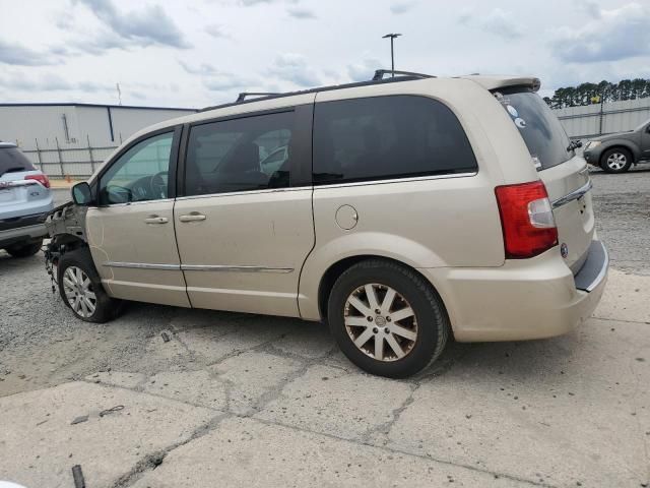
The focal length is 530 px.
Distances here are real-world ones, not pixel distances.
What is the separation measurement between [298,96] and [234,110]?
550 mm

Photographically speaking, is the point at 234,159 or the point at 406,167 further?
the point at 234,159

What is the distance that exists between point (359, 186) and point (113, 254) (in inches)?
94.6

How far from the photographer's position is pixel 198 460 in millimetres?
2625

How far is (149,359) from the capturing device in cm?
390

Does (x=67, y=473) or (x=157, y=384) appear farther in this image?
(x=157, y=384)

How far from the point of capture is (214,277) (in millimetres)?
3857

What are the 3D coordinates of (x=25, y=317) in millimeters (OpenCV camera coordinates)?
(-2869, 706, 5074)

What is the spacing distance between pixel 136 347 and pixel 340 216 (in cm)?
211

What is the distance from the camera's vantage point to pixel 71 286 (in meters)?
4.85

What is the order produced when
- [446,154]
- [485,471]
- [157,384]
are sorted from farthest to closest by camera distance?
1. [157,384]
2. [446,154]
3. [485,471]

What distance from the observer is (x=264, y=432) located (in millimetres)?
2828

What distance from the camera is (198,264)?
390 cm

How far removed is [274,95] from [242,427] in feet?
7.25

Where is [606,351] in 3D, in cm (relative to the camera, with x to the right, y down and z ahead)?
(186, 71, 350)

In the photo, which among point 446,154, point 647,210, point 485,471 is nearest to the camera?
point 485,471

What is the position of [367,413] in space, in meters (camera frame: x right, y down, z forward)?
(0.23, 0.94, 2.95)

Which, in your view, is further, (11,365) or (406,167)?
(11,365)

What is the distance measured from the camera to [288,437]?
2.77 meters

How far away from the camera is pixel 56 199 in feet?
58.1

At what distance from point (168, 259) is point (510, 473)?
280 cm

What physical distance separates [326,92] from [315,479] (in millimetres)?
2262

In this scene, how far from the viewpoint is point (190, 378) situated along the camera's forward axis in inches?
139
